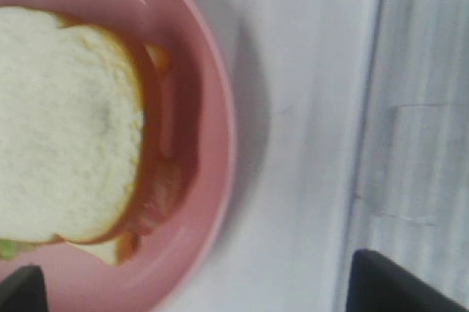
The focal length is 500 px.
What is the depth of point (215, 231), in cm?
21.9
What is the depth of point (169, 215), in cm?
24.6
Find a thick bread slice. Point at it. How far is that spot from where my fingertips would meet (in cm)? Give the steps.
Where the fingertips would meet: at (188, 294), depth: about 12.0 cm
Thick bread slice: at (21, 114), depth: about 21.7 cm
Ahead = object depth - fingertip depth = 21.7 - 12.0 = 9.7 cm
Right of the fingertips: about -7.1 cm
Down from the fingertips: about -5.2 cm
Straight-line distance = sqrt(ahead^2 + right^2 + down^2) = sqrt(9.7^2 + (-7.1)^2 + (-5.2)^2) = 13.1 cm
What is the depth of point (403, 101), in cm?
22.7
